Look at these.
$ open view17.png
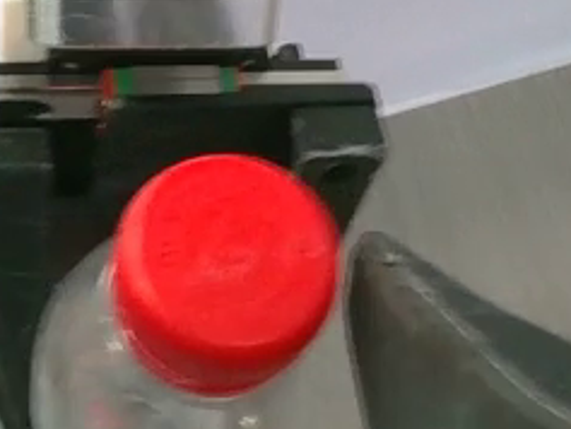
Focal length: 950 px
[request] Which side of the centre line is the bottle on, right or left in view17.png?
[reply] left
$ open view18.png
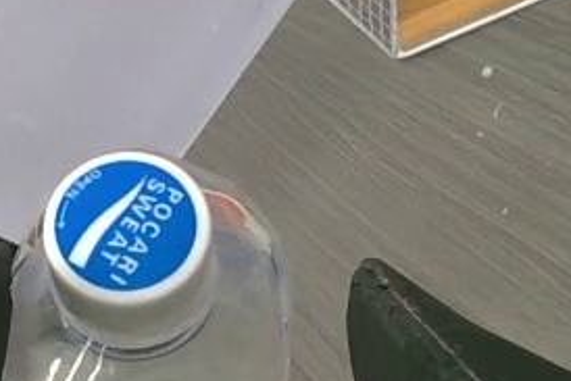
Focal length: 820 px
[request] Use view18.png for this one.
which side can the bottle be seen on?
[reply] left
